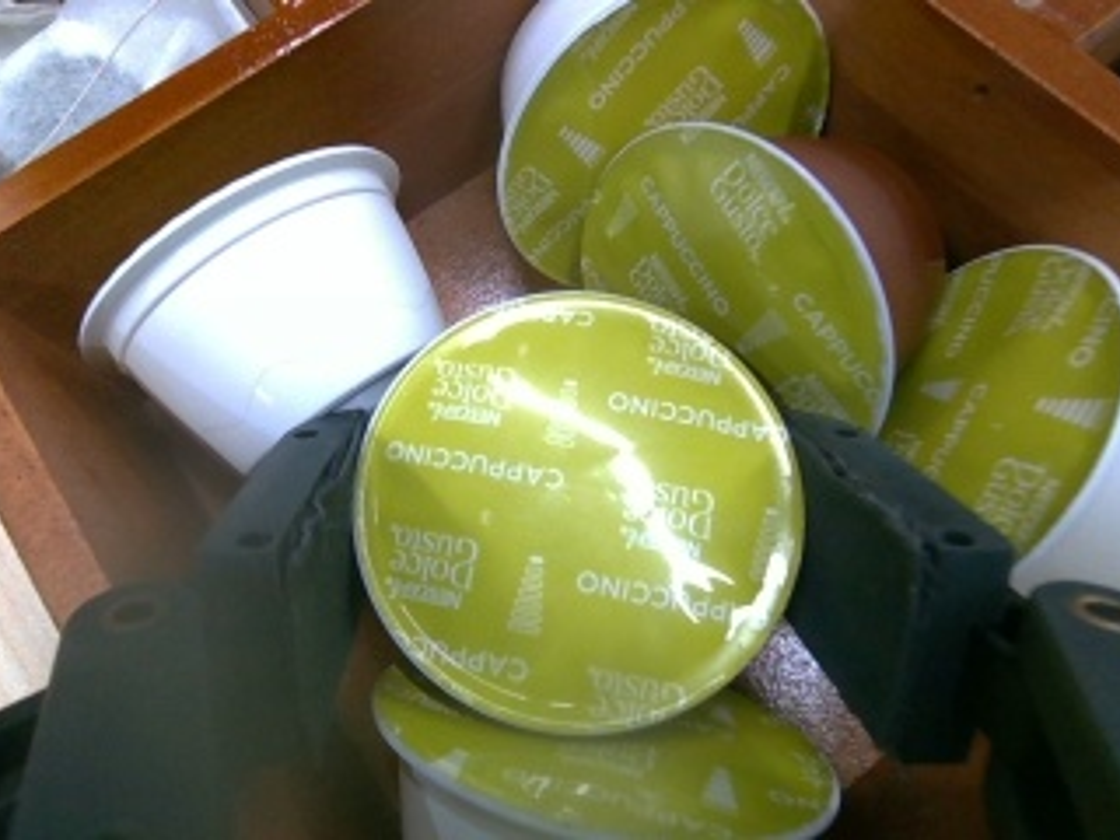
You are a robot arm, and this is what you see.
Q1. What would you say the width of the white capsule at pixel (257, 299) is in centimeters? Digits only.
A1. 2.9

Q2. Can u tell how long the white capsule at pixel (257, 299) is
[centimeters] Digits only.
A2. 4.2

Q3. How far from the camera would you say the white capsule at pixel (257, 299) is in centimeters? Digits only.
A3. 9.5

